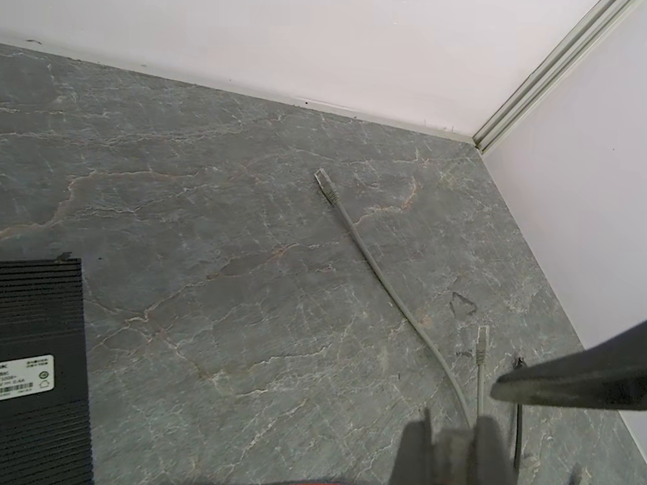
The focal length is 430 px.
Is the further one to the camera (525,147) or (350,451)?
(525,147)

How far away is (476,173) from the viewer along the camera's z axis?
2.421 feet

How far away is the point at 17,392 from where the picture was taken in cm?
30.6

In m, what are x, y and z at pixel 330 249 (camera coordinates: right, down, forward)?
(0.012, 0.006, 0.492)

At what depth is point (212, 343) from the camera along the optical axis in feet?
1.269

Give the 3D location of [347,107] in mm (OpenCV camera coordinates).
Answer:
(39, -187, 645)

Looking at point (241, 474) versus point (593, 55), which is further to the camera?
point (593, 55)

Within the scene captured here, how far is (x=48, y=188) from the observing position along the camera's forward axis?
397mm

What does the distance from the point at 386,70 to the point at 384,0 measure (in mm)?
108

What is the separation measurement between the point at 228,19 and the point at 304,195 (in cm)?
19.7

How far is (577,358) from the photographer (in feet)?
0.421

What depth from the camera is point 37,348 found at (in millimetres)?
320

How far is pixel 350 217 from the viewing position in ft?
1.726

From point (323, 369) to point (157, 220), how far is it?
0.612 feet

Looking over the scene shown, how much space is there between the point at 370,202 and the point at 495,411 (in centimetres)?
27.5

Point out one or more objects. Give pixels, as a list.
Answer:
- clear plug (450, 448)

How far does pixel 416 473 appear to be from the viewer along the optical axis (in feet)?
0.253

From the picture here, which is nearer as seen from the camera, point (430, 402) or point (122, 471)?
point (122, 471)
